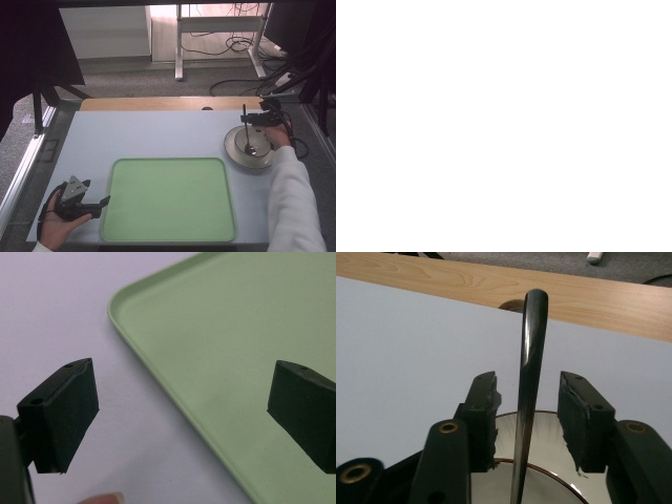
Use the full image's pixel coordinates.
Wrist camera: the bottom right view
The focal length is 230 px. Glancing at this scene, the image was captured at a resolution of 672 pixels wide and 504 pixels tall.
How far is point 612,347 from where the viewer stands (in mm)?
218

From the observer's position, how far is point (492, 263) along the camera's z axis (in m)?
1.392

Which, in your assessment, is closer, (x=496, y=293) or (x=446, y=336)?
(x=446, y=336)

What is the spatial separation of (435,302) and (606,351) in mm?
227

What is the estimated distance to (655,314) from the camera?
9.78 inches

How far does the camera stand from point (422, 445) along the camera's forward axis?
0.214m

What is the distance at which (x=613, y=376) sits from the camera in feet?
0.670

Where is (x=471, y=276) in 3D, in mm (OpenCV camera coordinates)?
(-49, -158, 354)

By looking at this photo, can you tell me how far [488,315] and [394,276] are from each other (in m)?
0.241

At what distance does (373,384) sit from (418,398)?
0.066 metres

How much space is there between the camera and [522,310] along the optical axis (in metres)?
0.296

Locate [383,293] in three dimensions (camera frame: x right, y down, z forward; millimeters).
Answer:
(-182, -128, 347)

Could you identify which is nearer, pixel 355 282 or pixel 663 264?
pixel 355 282

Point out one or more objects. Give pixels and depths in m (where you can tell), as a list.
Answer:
- spoon handle [530,357]
- bowl [549,434]: 0.170 m

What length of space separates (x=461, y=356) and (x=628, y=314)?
0.196 metres

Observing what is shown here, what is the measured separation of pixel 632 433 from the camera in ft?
0.217

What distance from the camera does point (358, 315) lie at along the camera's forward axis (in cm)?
33.4

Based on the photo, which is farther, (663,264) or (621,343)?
(663,264)
